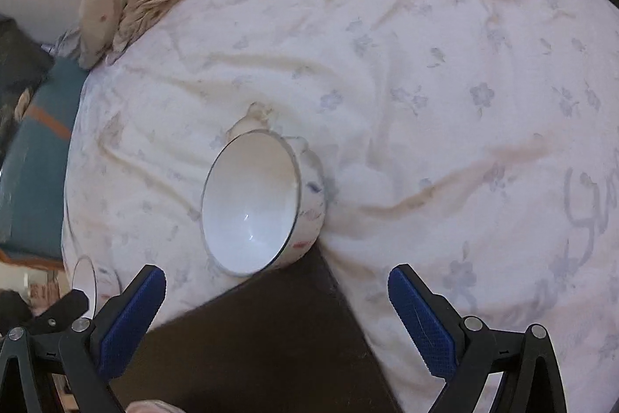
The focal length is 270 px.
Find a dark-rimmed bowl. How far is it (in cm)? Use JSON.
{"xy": [253, 201], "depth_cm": 26.3}
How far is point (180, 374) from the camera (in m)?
0.245
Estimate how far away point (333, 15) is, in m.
0.267
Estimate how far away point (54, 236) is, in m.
0.472
